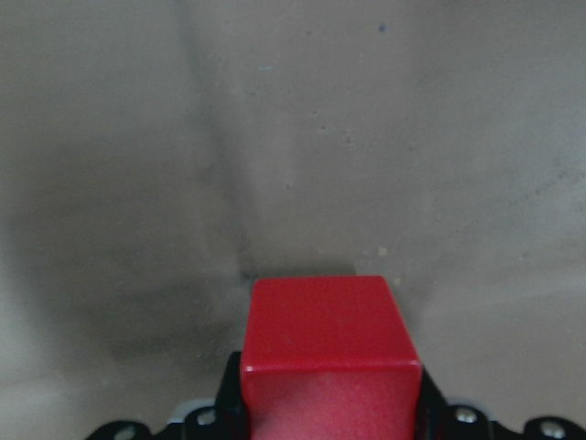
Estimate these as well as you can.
[request] How far does the camera sit from point column 298, row 269? A rough figure will do.
[reply] 167mm
[request] Tell me how far it is between point column 298, row 269 and point column 167, row 324. A rough figure will do.
[reply] 58mm
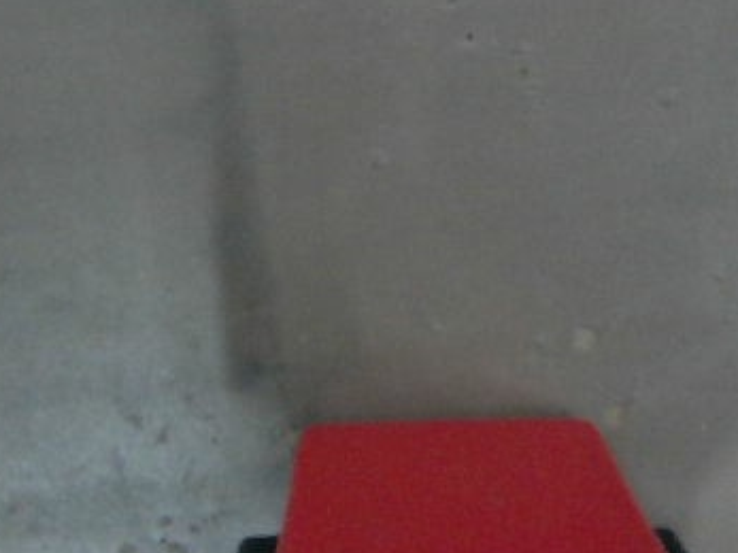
[request] How far does the camera sit from point column 628, row 9? A rough figure will do.
[reply] 146mm
[request] Tell me how far it is between point column 347, row 200 and point column 315, row 3. A rough figure will do.
[reply] 30mm
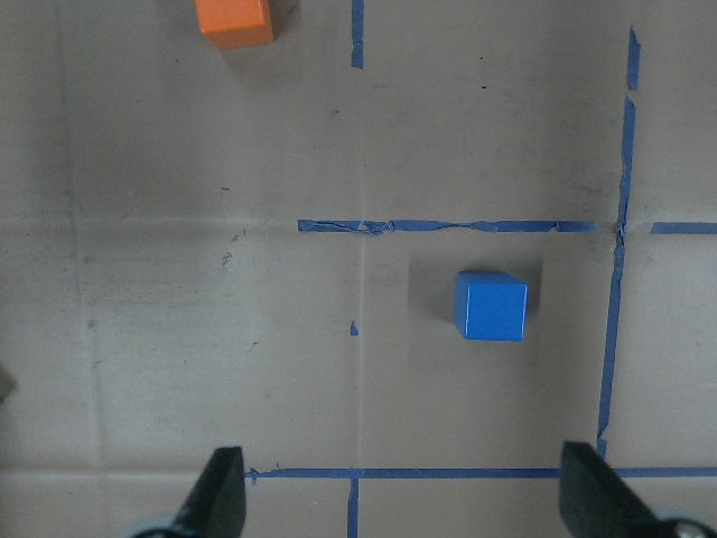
[request] How far does the camera sit from point column 631, row 126? A rough figure will do.
[reply] 451mm
[request] Tell me how far it is between point column 517, row 289 and point column 421, row 222. A rough figure will do.
[reply] 102mm
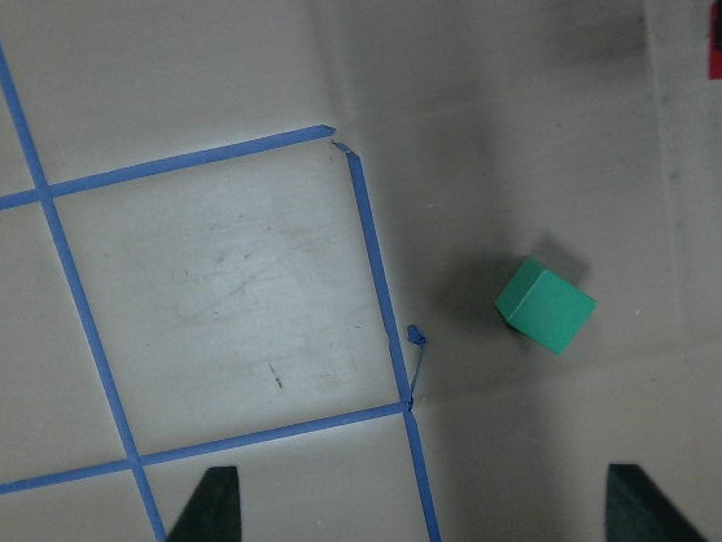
[request] How far does the camera sit from point column 679, row 436? A rough figure will do.
[reply] 518mm
[request] Tell me how far it is between point column 515, row 39 and point column 716, row 501. A rough figure will do.
[reply] 442mm
